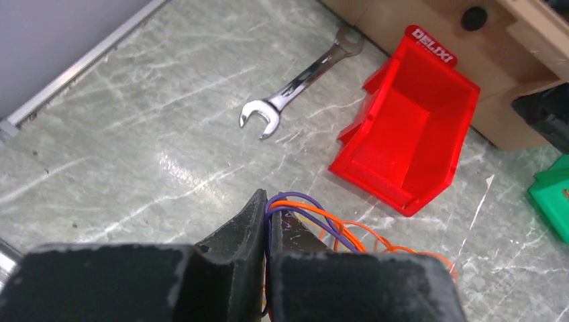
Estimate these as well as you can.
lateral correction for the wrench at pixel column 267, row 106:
Left.
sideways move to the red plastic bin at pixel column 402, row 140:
17.0 centimeters to the right.
